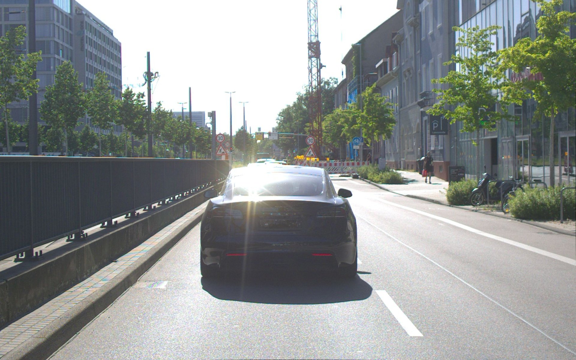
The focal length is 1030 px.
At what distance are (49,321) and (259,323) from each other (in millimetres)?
2014

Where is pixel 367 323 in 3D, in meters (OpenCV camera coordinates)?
(0.78, 1.39, 9.78)

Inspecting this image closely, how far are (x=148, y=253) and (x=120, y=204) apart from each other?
861 mm

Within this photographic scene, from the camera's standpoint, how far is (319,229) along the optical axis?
11.8m

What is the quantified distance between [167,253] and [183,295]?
143 inches

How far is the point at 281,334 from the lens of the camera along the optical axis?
9.09 metres

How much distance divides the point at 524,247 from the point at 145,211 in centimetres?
675

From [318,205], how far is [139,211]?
553 centimetres

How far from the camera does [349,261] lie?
38.7ft

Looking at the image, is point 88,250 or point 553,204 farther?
point 553,204

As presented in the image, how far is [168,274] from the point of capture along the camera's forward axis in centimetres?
1381

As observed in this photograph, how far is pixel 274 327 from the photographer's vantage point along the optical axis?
9400mm

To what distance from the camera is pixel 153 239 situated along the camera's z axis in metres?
17.2

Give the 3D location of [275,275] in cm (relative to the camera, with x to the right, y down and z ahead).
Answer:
(-12, 115, 1198)

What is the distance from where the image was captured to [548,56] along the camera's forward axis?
26.1 metres

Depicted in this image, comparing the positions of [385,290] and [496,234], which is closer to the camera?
[385,290]

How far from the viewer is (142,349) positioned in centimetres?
834

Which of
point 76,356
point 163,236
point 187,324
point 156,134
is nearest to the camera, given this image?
point 76,356

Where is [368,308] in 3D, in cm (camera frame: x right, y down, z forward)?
(86, 137, 1074)

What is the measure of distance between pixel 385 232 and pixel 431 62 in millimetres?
53040

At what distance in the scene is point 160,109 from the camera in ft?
253

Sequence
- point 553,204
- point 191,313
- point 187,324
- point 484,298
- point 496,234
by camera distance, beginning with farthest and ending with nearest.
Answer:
1. point 553,204
2. point 496,234
3. point 484,298
4. point 191,313
5. point 187,324
